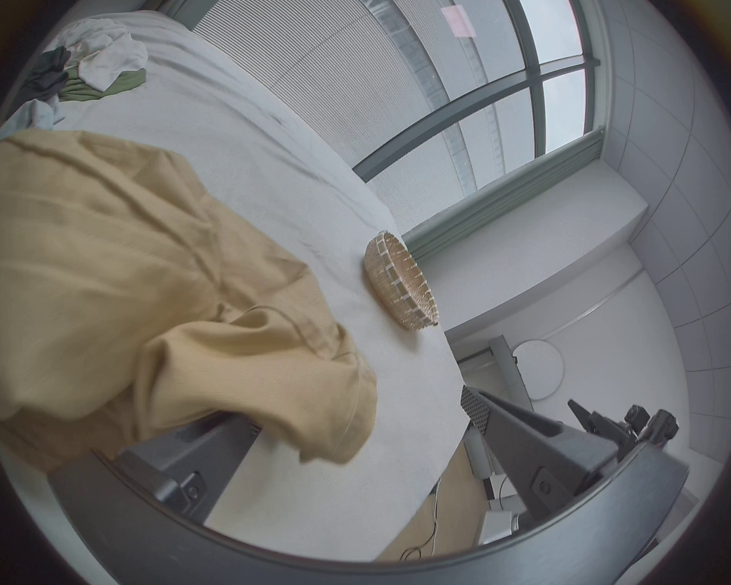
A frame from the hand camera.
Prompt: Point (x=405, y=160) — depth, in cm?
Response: approx. 119.3 cm

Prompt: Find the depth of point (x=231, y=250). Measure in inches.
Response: approx. 5.8 in

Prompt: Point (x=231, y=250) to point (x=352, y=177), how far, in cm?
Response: approx. 99.9 cm

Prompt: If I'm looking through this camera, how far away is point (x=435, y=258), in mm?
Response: approx. 1921 mm

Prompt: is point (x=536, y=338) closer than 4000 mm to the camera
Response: yes

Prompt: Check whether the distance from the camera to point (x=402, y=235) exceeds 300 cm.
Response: no

